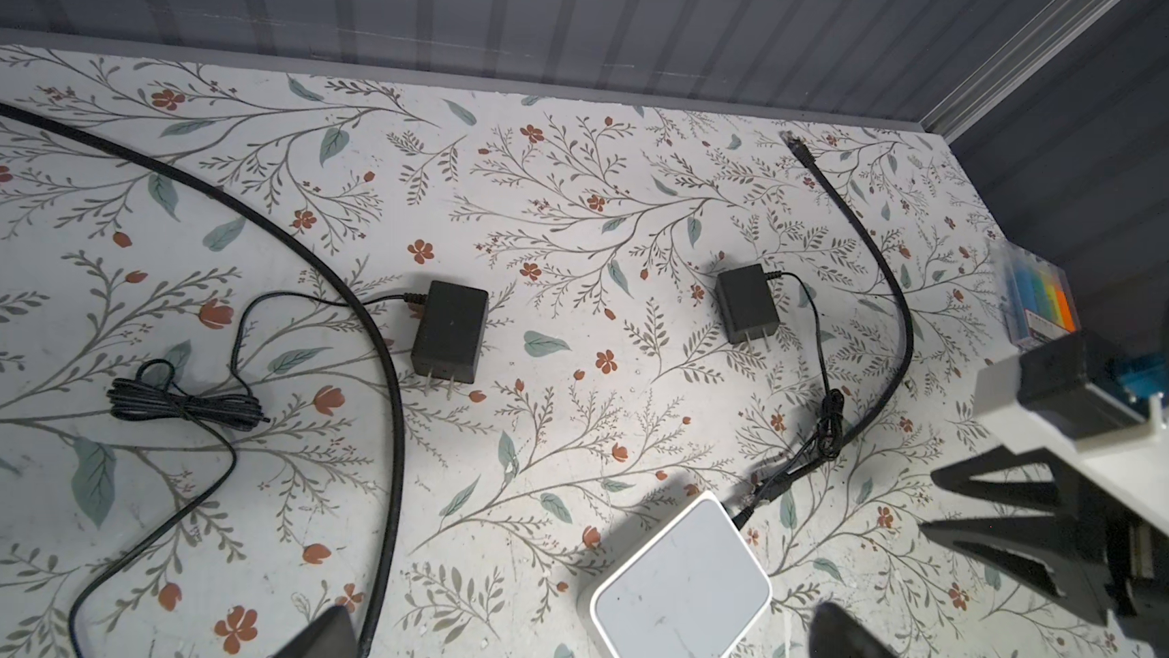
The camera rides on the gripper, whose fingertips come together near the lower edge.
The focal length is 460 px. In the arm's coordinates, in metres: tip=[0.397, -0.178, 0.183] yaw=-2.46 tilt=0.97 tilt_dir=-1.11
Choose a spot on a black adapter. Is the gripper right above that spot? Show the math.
Black adapter: pixel (451, 329)
Spot straight below the gripper: (478, 625)
Gap right in the image ~ -0.032 m
Gap up in the image ~ 0.140 m
Image right, in the arm's axes = (cos(yaw), sin(yaw)) = (cos(-2.46), sin(-2.46)) = (-0.777, -0.630)
Image up, in the arm's axes = (-sin(yaw), cos(yaw)) = (0.630, -0.777)
Move = gap right * image right + gap up * image up = -0.032 * (-0.777, -0.630) + 0.140 * (0.630, -0.777) = (0.113, -0.089) m
Target = tip + move = (0.397, -0.178) + (0.113, -0.089) = (0.510, -0.267) m
Length of the move = sqrt(0.113**2 + (-0.089)**2) = 0.144 m
Lined up (within 0.02 m)? 0.144 >= 0.02, so no
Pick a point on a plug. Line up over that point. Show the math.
Plug: pixel (751, 318)
Spot straight below the gripper: (478, 625)
Gap right in the image ~ 0.184 m
Gap up in the image ~ 0.191 m
Image right, in the arm's axes = (cos(yaw), sin(yaw)) = (cos(-2.46), sin(-2.46)) = (-0.777, -0.630)
Image up, in the arm's axes = (-sin(yaw), cos(yaw)) = (0.630, -0.777)
Move = gap right * image right + gap up * image up = 0.184 * (-0.777, -0.630) + 0.191 * (0.630, -0.777) = (-0.023, -0.264) m
Target = tip + move = (0.397, -0.178) + (-0.023, -0.264) = (0.374, -0.442) m
Length of the move = sqrt((-0.023)**2 + (-0.264)**2) = 0.265 m
Already lined up (within 0.02 m)? 0.265 >= 0.02, so no
